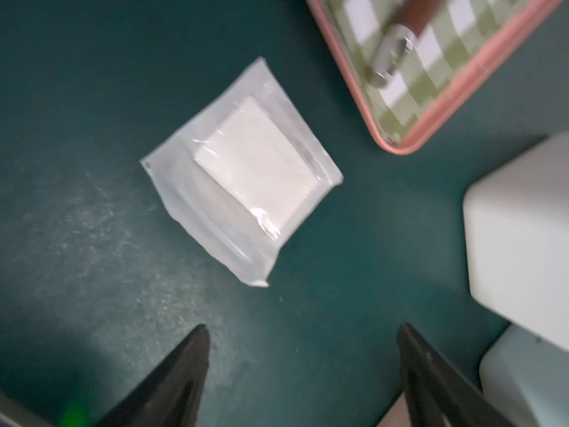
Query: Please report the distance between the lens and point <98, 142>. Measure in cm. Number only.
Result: 13.4
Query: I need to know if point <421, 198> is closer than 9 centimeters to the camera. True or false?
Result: false
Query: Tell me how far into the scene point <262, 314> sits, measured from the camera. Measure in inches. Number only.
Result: 7.4
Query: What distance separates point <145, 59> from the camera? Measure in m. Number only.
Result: 0.133
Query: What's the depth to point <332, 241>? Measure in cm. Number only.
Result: 19.7
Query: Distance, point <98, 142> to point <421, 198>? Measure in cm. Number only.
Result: 25.1
